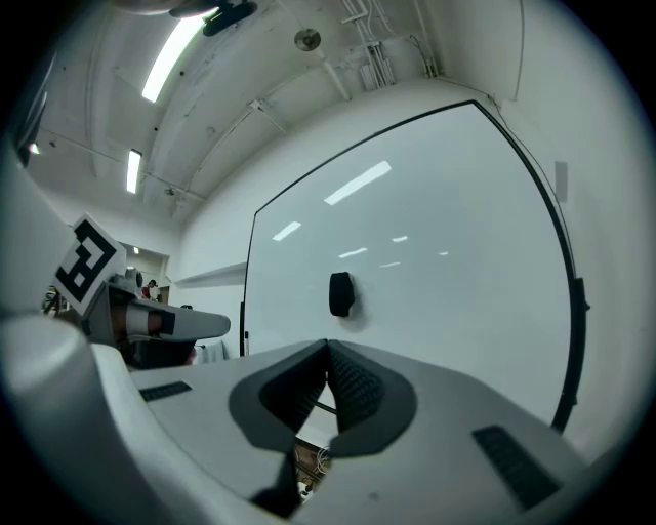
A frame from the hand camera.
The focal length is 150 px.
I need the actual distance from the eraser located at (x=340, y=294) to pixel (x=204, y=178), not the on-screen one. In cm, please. Straight line: 313.0cm.
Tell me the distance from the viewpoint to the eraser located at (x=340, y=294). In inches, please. 14.7in from the camera.
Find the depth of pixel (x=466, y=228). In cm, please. Roughly 25.9cm.
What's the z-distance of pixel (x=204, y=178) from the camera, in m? Its depth is about 2.049m.
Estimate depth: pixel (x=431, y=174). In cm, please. The camera is 32.3cm from pixel (x=431, y=174).
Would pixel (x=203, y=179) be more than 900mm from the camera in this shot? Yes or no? yes
